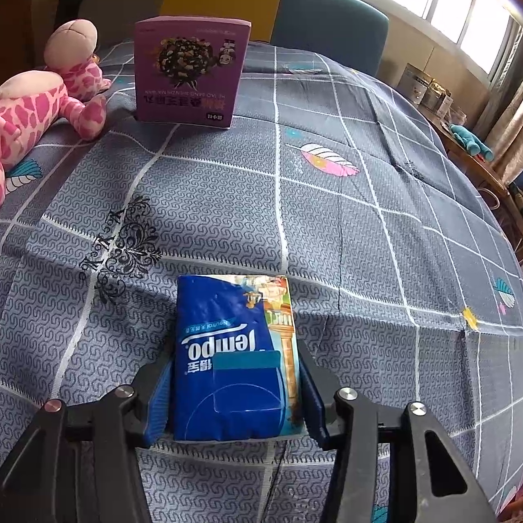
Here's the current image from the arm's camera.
Would a 21 mm slot accommodate the blue tissue pack widthwise? Format: JSON Answer: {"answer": false}
Distance of the blue tissue pack from the lens (mm)? Format: JSON Answer: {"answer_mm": 90}
